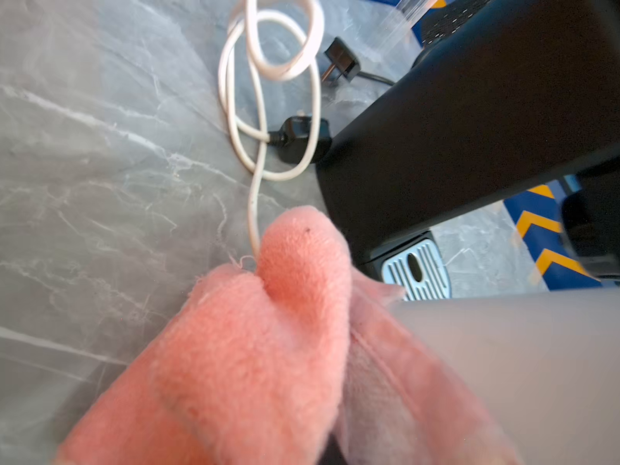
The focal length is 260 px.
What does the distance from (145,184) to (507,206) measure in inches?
27.49

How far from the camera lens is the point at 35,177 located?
0.134 meters

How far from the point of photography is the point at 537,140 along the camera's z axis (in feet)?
0.493

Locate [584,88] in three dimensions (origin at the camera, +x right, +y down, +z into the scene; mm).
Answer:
(127, -63, 135)

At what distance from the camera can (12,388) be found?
0.110 meters

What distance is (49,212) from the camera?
0.441ft

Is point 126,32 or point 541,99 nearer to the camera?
point 541,99

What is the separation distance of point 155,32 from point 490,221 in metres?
0.533

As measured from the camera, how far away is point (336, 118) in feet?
1.023

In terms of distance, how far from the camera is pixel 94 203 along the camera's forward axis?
14.9cm

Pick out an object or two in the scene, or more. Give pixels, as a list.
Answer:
- blurred pale wall (522, 363)
- pink cloth (260, 341)

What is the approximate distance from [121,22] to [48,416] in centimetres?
25.6

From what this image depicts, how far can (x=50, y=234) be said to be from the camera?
0.132 meters

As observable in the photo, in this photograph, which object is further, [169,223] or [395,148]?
[395,148]

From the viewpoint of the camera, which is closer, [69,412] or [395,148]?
[69,412]

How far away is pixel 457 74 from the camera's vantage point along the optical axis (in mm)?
170

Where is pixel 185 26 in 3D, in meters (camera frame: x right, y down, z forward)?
(-0.115, -0.178, 0.226)

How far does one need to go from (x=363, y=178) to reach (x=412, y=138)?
0.049 m
